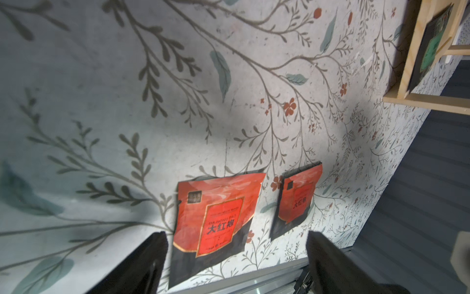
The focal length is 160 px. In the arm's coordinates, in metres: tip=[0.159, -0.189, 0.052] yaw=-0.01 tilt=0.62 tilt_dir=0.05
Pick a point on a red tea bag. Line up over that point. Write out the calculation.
Red tea bag: pixel (215, 218)
Going straight down, the gripper lands at: (205, 200)
Gap right in the picture ≈ 0.006 m
Gap up in the picture ≈ -0.020 m
Picture right, in the arm's axes = (cos(yaw), sin(yaw)) = (cos(-0.01), sin(-0.01)) = (1.000, -0.010)
Picture up, in the arm's axes = (-sin(yaw), cos(yaw)) = (0.010, 1.000)
Move = gap right × picture right + gap up × picture up = 0.006 × (1.000, -0.010) + (-0.020) × (0.010, 1.000) = (0.006, -0.020) m
Target = tip + move = (0.159, -0.189) + (0.006, -0.020) = (0.165, -0.209) m
Length of the move = √(0.006² + (-0.020)²) = 0.021 m
Lined up before the move (within 0.02 m)? 0.021 ≥ 0.02, so no
